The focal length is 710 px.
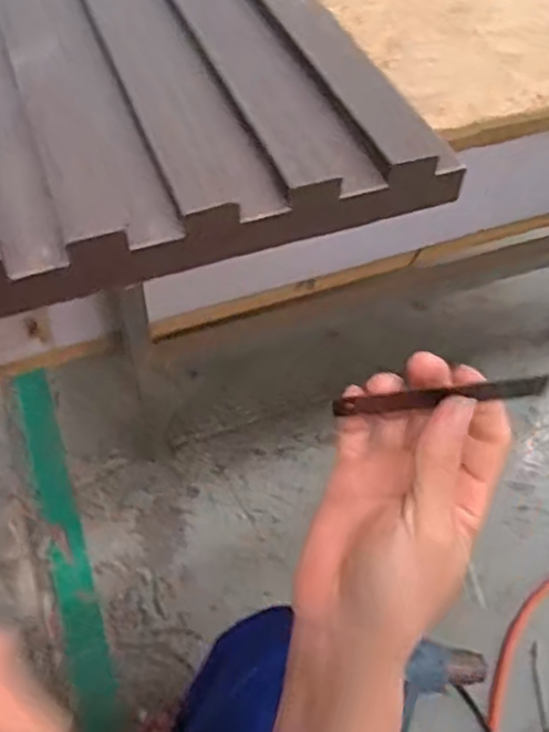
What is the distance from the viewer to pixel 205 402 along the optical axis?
115.0 centimetres

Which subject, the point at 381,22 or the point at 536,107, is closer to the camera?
the point at 536,107

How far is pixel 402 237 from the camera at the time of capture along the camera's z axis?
94.7 cm

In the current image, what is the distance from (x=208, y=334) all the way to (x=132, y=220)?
26.30 inches

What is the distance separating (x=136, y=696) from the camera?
0.893m

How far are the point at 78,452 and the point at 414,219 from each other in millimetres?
601

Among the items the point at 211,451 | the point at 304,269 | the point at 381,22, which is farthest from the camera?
the point at 211,451

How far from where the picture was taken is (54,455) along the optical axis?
3.517ft

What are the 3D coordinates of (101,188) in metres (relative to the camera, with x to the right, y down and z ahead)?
(-0.063, -0.064, 0.255)

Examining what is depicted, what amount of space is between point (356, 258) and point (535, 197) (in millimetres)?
276

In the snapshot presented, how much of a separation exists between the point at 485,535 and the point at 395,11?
0.805 meters

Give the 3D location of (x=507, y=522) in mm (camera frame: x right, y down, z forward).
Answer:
(331, 221, 1027)

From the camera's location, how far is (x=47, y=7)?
320 mm

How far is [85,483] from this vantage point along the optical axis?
104.8 centimetres

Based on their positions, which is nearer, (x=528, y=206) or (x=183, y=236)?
(x=183, y=236)

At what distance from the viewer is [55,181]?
25.4cm

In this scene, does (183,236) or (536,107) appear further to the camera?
(536,107)

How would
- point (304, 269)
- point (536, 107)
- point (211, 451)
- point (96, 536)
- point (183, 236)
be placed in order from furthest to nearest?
point (211, 451)
point (96, 536)
point (304, 269)
point (536, 107)
point (183, 236)

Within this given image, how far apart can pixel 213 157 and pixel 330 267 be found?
26.15 inches

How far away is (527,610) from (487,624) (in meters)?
0.057

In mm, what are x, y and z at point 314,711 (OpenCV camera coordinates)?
(17, 141, 301)

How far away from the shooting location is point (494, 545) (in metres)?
1.003

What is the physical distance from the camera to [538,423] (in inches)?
44.44
